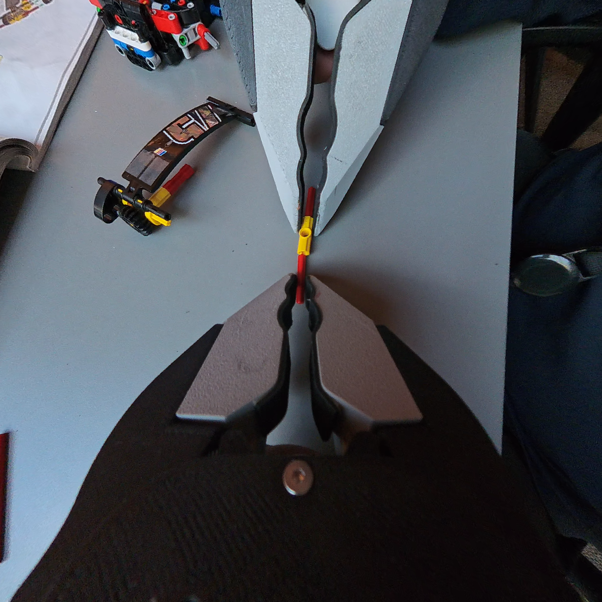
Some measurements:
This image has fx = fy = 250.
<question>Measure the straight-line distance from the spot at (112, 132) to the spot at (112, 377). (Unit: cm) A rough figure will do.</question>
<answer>approx. 18 cm</answer>
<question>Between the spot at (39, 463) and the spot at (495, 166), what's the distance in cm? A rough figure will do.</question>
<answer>approx. 33 cm</answer>
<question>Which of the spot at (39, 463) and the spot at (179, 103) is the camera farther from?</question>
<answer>the spot at (179, 103)</answer>
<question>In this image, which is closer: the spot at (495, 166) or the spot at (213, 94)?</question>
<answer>the spot at (495, 166)</answer>
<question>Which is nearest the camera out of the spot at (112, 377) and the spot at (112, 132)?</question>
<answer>the spot at (112, 377)</answer>
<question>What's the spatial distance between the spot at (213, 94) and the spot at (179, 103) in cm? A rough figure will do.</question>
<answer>approx. 3 cm</answer>
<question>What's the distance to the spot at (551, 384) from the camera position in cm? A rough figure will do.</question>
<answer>approx. 18 cm</answer>
